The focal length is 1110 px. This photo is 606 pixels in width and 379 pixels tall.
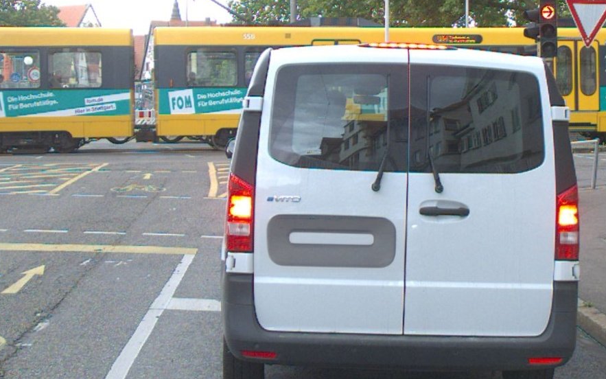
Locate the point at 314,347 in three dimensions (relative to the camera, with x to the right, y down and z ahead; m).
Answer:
(0.06, 0.73, 5.45)

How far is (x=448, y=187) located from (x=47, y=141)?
27.5 m

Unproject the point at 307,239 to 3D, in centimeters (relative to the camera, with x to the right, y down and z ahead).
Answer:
(2, 23, 544)

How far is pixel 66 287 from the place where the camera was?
967 centimetres

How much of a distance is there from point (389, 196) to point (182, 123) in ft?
88.0

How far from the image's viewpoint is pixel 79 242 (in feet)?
41.0

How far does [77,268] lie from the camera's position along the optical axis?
35.5ft

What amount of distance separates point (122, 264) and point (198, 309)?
8.07ft

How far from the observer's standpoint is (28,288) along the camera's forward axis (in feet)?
31.7

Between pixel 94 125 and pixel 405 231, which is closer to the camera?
pixel 405 231

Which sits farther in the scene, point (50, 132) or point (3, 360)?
point (50, 132)

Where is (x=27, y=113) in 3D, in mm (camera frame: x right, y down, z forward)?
(-7712, -2046, 31355)

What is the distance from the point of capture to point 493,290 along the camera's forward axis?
18.0 ft

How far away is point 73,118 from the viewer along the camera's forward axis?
3156 cm

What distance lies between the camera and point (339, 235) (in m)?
5.44

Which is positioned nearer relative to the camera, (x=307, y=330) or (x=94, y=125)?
(x=307, y=330)

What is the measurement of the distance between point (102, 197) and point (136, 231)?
4.36 metres

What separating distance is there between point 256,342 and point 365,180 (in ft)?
3.00

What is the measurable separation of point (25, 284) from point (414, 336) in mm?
5188

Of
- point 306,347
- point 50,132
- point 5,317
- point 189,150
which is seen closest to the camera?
point 306,347

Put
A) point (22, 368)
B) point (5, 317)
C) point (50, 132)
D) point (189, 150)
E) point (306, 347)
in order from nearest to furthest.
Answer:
point (306, 347) < point (22, 368) < point (5, 317) < point (50, 132) < point (189, 150)

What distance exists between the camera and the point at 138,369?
6821mm

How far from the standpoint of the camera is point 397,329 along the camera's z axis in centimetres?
549
